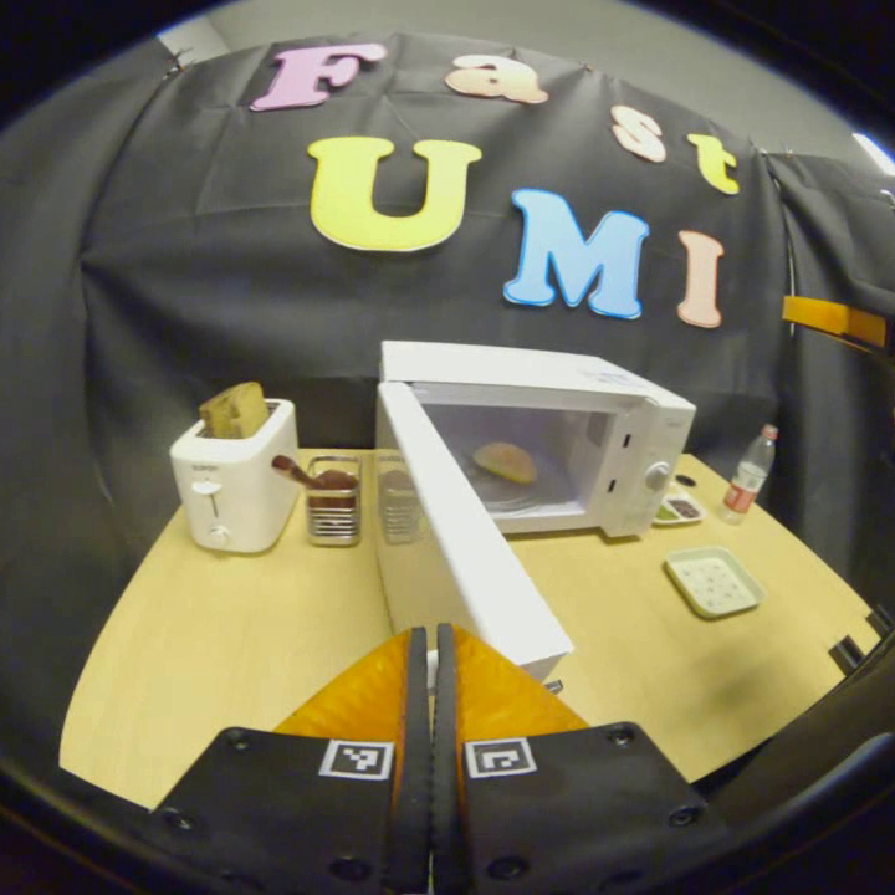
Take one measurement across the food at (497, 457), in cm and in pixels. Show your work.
True span ≈ 11.3 cm
Edges: (477, 449), (536, 472)
Apparent span = √((536 − 477)² + (472 − 449)²) = 63 px
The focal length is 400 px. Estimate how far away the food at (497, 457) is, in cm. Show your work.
Distance = focal length × true span / apparent span = 400 × 11.3 / 63 = 71.7 cm
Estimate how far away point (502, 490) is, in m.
0.670
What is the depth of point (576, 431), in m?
0.646
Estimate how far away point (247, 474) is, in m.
0.451
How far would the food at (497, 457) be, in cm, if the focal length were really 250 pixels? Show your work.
Distance = focal length × true span / apparent span = 250 × 11.3 / 63 = 44.8 cm
